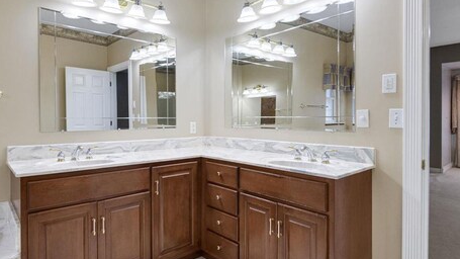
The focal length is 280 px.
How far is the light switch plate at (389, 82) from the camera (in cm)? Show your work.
Edges: (389, 73), (389, 93)
Physical span: about 12.7 cm
Apparent span = 93 - 73 = 20 px
Depth = focal length * physical span / apparent span = 280 * 12.7 / 20 = 177.8 cm
